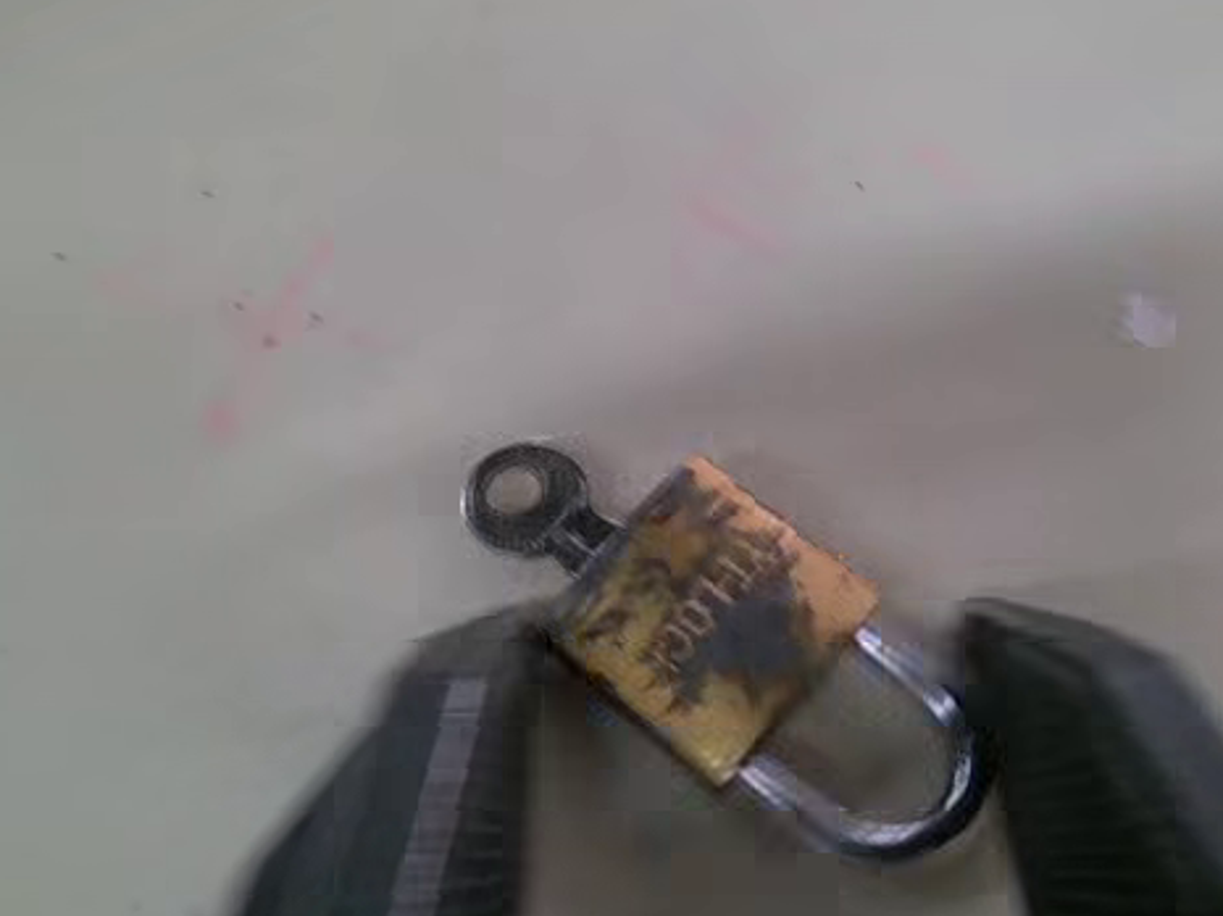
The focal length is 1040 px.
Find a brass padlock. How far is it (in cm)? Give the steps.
Pixel: (703, 611)
Edge pixels: (512, 445), (962, 830)
Span in pixels = √((962 − 512)² + (830 − 445)²) = 592 px
Real span ≈ 5.8 cm
Distance = focal length × real span / span in pixels = 1040 × 5.8 / 592 = 10.2 cm
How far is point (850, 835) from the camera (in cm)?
9.2
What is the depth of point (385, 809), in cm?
6.7
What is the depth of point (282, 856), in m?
0.067
